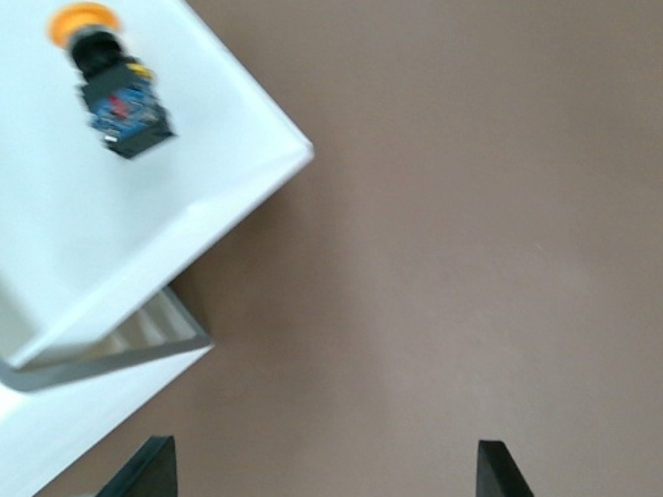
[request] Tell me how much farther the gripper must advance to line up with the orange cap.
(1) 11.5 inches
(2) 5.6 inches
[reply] (2)
